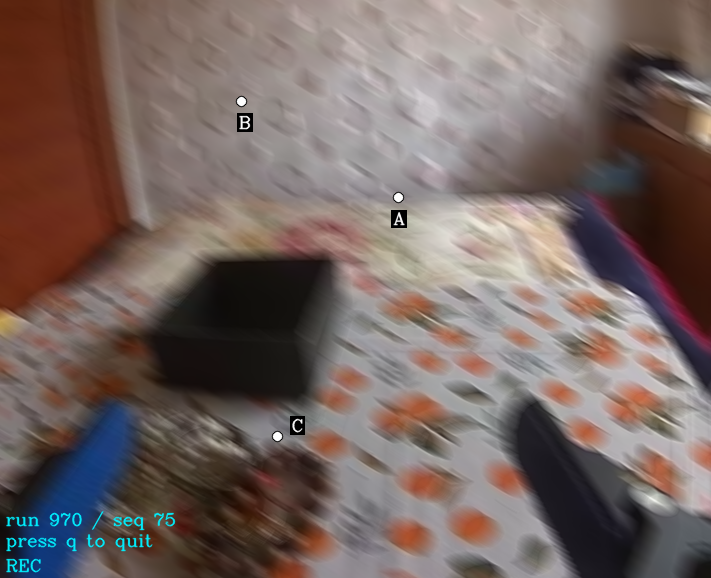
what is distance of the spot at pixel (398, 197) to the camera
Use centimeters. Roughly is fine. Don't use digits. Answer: Two hundred twenty-three centimetres.
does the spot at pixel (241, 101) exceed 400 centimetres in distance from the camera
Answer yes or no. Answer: No.
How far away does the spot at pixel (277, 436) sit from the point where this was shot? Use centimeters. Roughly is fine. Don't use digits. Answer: Twenty-nine centimetres.
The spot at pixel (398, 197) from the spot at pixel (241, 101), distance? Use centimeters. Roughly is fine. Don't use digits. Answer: Ninety centimetres.
